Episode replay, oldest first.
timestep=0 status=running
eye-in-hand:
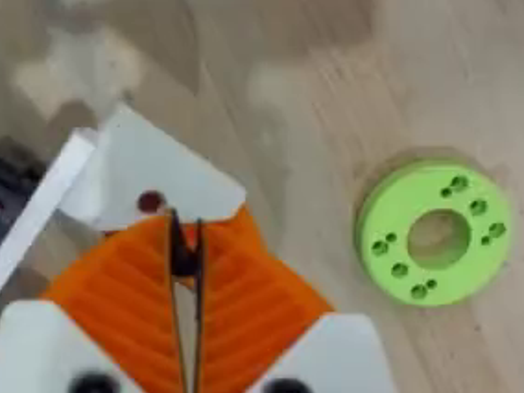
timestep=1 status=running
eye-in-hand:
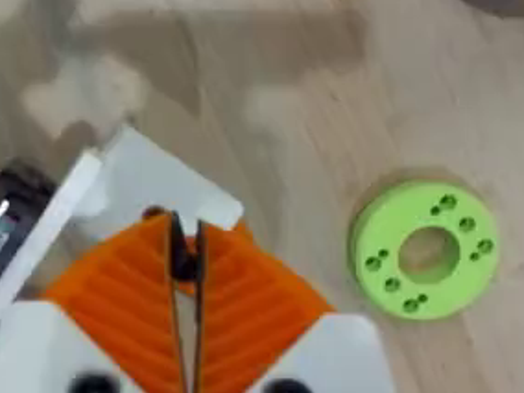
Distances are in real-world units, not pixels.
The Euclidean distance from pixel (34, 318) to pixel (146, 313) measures 2 centimetres.
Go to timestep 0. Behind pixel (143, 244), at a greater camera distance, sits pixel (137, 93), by 22 centimetres.
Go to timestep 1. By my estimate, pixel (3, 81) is 38 centimetres from the camera.
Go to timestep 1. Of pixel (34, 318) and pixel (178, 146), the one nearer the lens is pixel (34, 318).
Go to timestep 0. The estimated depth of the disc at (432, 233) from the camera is 43 centimetres.
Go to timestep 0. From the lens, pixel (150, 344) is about 13 centimetres away.
